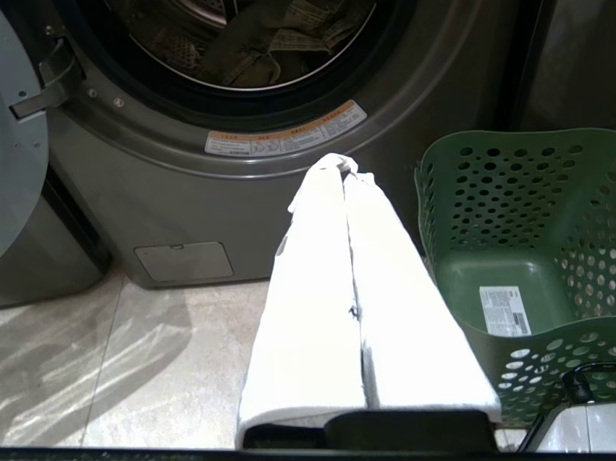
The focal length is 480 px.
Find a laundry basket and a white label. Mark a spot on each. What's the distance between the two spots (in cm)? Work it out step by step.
Laundry basket: at (579, 264), depth ≈ 77.0 cm
White label: at (502, 303), depth ≈ 82.3 cm
Difference across the image ≈ 12.7 cm
Depth difference = 82.3 - 77.0 = 5.3 cm
Straight-line distance = √(difference across the image² + depth difference²) = √(12.7² + 5.3²) = 13.8 cm
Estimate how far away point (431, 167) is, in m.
0.714
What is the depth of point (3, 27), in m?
0.477
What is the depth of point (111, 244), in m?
0.815
